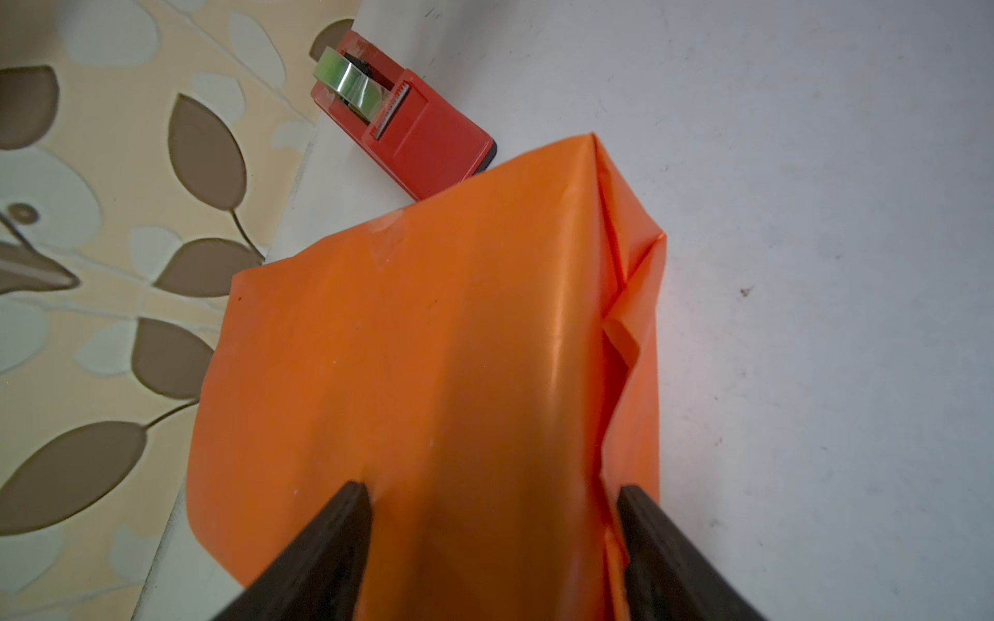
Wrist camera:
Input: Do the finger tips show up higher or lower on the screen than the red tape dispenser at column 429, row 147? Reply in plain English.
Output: The finger tips are lower in the image.
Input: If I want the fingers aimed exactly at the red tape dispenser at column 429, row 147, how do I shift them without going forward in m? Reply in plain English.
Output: The horizontal and vertical correction to target the red tape dispenser is 0.036 metres left and 0.077 metres up.
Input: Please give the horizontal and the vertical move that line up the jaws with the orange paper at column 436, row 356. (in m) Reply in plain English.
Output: Centering the claw on the orange paper means moving it 0.016 metres left and 0.033 metres up.
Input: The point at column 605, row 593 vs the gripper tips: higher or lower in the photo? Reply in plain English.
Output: In the photo, the point at column 605, row 593 appears lower than the gripper tips.
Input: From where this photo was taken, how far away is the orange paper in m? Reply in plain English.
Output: The camera's distance to the orange paper comes out to 0.098 metres.
